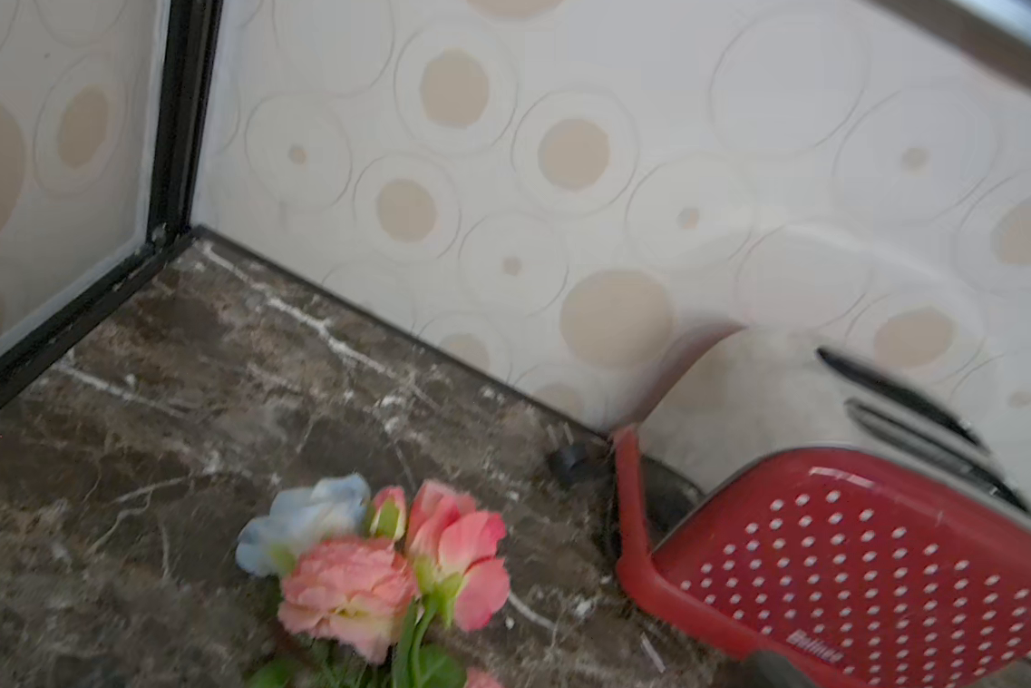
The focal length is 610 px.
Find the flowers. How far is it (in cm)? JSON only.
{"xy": [385, 601], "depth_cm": 32.1}
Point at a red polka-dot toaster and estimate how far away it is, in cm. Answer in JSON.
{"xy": [858, 580], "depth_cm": 40.5}
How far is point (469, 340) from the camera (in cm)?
63.2
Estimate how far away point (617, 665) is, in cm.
43.6
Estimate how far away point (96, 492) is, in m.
0.374
